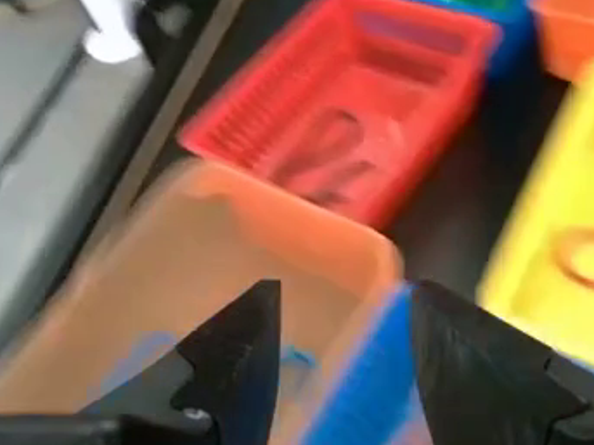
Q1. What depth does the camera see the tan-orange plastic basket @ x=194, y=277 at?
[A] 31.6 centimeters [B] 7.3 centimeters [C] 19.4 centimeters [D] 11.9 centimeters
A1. [A] 31.6 centimeters

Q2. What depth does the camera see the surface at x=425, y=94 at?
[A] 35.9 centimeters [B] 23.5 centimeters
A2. [A] 35.9 centimeters

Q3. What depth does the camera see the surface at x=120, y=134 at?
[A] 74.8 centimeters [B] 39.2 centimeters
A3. [B] 39.2 centimeters

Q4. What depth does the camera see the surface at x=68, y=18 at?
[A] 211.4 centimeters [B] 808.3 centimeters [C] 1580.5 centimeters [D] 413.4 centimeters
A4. [A] 211.4 centimeters

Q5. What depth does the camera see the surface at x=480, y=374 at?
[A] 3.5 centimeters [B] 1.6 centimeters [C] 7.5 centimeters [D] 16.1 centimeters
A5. [C] 7.5 centimeters

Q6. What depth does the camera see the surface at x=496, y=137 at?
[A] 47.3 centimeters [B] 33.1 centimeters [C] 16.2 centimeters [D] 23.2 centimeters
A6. [B] 33.1 centimeters

